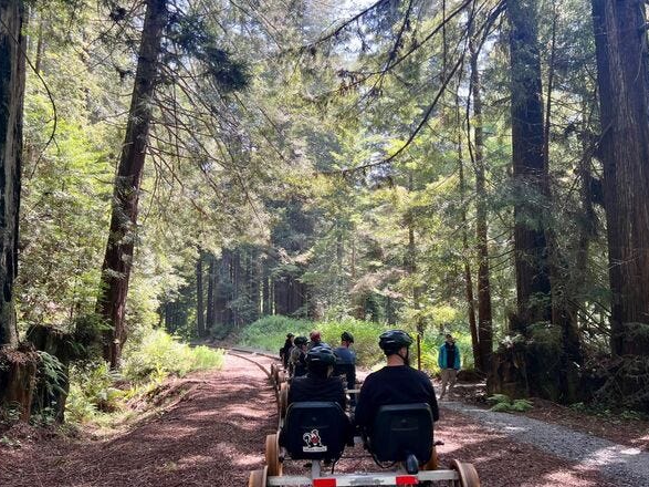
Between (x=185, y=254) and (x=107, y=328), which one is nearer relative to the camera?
(x=107, y=328)

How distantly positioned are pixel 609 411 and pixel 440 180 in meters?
8.95

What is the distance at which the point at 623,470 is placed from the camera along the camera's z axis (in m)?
6.84

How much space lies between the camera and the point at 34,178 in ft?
40.3

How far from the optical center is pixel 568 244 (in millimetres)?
12679

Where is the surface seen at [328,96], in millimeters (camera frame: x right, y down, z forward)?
(98, -3352, 11825)

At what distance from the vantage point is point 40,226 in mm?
11983

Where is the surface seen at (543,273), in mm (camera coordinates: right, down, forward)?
(5547, 770, 13218)

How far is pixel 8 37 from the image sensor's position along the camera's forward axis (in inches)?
325

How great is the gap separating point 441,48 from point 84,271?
11.2 meters

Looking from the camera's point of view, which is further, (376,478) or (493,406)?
(493,406)

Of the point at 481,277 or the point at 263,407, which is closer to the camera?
the point at 263,407

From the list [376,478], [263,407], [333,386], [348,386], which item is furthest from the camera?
[263,407]

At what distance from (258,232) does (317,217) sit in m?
24.7

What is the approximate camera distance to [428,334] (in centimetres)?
2279

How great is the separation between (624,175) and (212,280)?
42828 mm

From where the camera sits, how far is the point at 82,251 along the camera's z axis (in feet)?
44.6

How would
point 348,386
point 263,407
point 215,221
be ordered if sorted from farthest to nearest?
point 215,221 → point 263,407 → point 348,386

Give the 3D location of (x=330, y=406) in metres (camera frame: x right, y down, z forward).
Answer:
(0.04, 1.35, 4.27)

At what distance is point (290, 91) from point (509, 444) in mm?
8970

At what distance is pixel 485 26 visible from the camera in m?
12.2

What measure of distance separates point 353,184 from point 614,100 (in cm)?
603

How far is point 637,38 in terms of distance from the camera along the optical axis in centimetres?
1131
